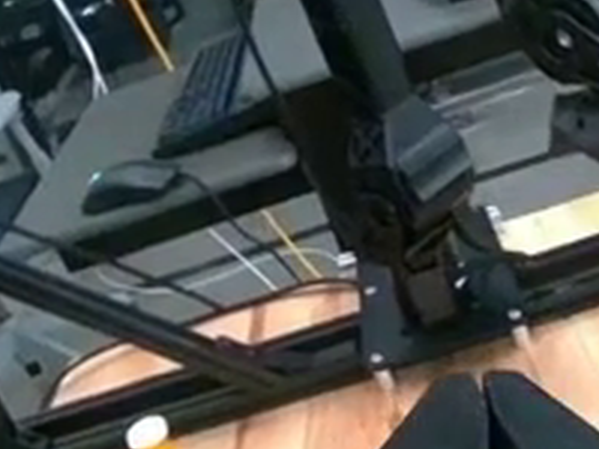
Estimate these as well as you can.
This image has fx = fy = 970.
Looking at this photo, what's the depth of the spot at pixel (495, 312)?
71 centimeters

What is the distance between the camera and the spot at pixel (480, 211)?
79 centimeters

What is the distance between the camera and the spot at pixel (298, 444)?
69 centimeters

From the camera, how far is the spot at pixel (300, 139)?
106 centimeters

Can you measure the spot at pixel (280, 399) to the spot at pixel (52, 261)?
45 centimeters

ok so the spot at pixel (280, 399) and the spot at pixel (594, 378), which one is further away from the camera in this shot
The spot at pixel (280, 399)

i need the depth for the spot at pixel (52, 261)
111 centimeters

